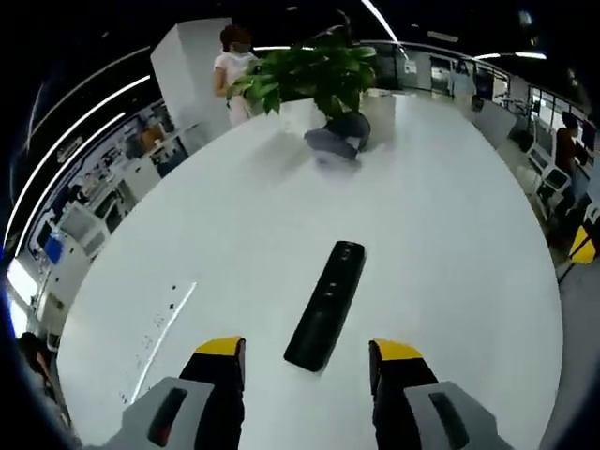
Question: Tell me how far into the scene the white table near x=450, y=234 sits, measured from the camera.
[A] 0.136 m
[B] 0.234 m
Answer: B

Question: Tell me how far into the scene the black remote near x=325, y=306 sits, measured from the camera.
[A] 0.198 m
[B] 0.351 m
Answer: A

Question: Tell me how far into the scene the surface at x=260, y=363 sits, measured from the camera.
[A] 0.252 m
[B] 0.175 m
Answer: B

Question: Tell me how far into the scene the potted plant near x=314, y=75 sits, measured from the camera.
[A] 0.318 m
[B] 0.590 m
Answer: A

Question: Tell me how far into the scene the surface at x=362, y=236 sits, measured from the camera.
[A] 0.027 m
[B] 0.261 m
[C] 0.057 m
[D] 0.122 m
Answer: B

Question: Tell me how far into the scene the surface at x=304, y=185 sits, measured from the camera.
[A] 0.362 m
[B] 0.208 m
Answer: A

